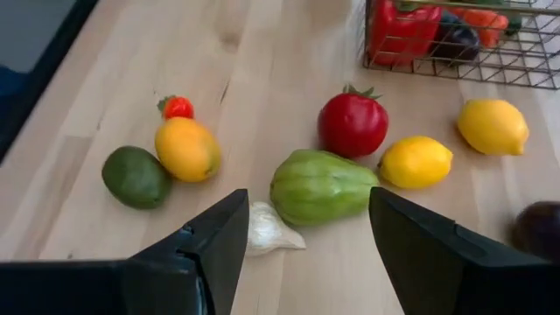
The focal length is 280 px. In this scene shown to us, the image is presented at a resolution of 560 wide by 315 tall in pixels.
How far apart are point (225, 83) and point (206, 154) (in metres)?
0.13

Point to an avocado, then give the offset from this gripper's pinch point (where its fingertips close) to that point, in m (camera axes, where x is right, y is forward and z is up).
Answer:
(136, 178), offset (-0.143, 0.151, 0.000)

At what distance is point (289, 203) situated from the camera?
0.809 ft

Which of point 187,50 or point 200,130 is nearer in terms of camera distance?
point 200,130

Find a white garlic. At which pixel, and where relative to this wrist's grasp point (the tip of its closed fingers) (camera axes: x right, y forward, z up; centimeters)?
[266, 229], offset (-2.3, 13.5, -4.3)

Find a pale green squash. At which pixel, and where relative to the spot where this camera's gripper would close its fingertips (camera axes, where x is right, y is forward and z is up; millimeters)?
(319, 185), offset (23, 135, -5)

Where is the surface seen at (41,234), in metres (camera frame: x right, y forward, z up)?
(-0.241, 0.284, -0.076)

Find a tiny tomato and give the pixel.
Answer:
(178, 107)

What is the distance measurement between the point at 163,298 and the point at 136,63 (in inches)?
15.76

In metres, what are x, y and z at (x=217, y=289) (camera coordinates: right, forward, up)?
(-0.016, 0.073, -0.034)

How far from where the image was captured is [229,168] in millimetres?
311

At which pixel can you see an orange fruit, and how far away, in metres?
(186, 150), 0.264 metres

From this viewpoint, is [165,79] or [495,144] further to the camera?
[165,79]

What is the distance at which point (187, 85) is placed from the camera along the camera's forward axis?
0.36 meters

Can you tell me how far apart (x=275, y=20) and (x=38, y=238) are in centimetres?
38.5

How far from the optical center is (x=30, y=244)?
0.28 meters

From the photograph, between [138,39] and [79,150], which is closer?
[79,150]

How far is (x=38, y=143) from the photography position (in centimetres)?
32.6

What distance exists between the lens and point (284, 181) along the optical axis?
25.1 cm

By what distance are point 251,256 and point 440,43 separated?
329 mm

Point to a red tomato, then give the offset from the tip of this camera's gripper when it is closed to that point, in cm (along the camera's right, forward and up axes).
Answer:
[352,122], offset (5.6, 15.8, 5.2)

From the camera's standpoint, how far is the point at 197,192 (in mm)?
300

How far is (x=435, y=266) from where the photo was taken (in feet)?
0.22
